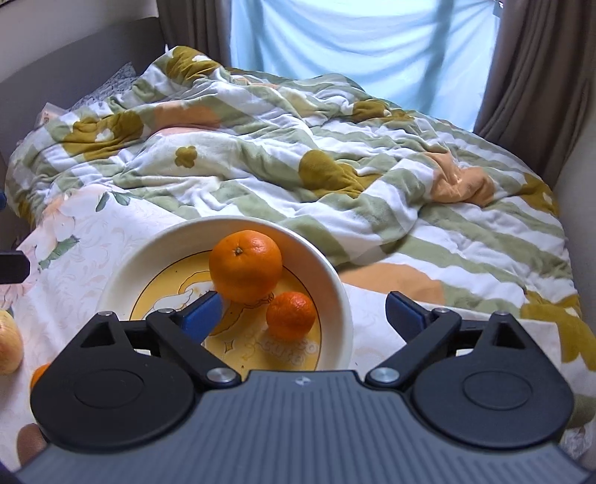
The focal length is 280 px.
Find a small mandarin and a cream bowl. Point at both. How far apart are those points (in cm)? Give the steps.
Small mandarin: pixel (291, 315), depth ≈ 18.3 cm
Cream bowl: pixel (337, 283), depth ≈ 19.8 cm
Difference in the image plane ≈ 3.9 cm
Depth difference = 19.8 - 18.3 = 1.5 cm
Total distance = √(difference in the image plane² + depth difference²) = √(3.9² + 1.5²) = 4.2 cm
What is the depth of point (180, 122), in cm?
75.1
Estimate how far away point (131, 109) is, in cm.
75.9
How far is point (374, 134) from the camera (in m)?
0.80
